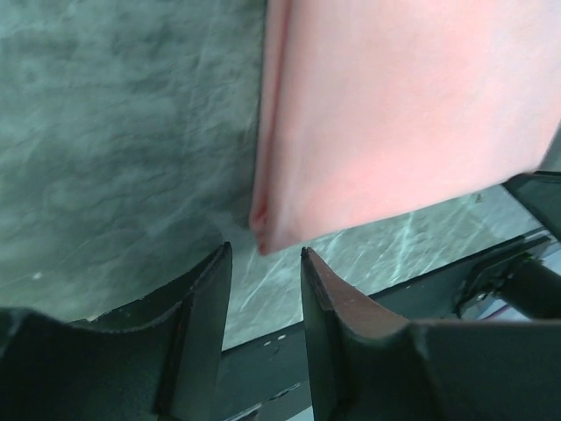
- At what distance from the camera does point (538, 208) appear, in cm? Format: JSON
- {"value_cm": 24.2}
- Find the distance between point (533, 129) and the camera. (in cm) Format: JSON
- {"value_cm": 22.1}
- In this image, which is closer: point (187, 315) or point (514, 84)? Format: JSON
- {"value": "point (187, 315)"}
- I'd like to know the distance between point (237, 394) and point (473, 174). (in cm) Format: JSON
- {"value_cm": 20.6}
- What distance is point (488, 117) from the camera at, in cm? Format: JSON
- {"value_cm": 18.6}
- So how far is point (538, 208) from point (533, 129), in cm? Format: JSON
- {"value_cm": 5.8}
